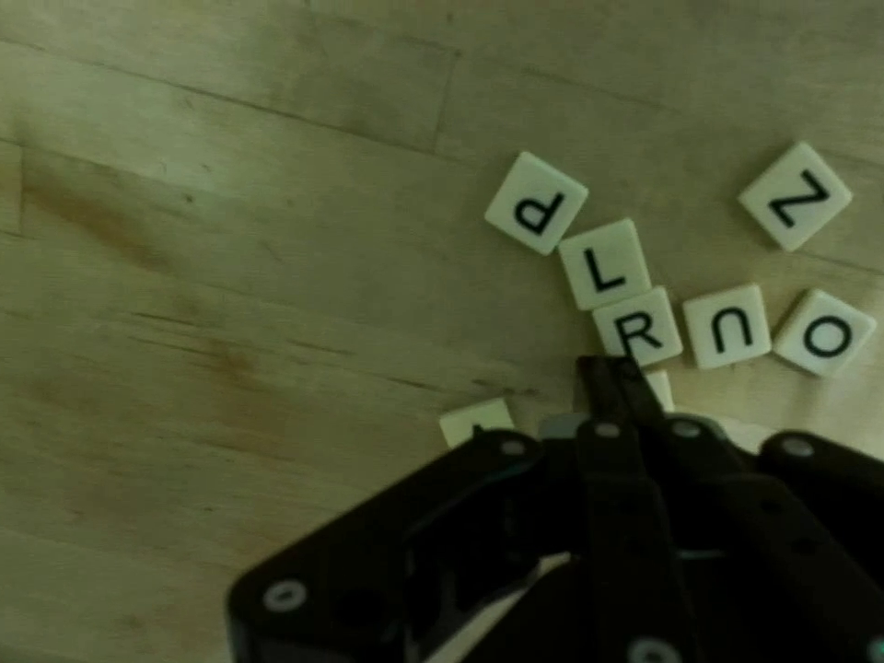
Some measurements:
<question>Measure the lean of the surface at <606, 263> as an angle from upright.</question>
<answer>88°</answer>
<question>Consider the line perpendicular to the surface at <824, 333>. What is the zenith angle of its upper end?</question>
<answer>0°</answer>
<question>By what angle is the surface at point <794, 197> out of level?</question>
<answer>0°</answer>
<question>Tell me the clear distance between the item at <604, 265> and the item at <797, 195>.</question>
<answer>2.5 centimetres</answer>
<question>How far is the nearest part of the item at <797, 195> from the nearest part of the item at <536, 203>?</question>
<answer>3.6 centimetres</answer>
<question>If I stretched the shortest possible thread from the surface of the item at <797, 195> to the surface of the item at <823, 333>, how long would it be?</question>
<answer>1.3 centimetres</answer>
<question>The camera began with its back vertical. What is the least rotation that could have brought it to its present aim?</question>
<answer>69°</answer>
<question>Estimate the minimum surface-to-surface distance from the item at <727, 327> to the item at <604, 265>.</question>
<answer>1.0 centimetres</answer>
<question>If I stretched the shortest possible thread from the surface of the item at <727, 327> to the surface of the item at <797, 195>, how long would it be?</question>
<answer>1.1 centimetres</answer>
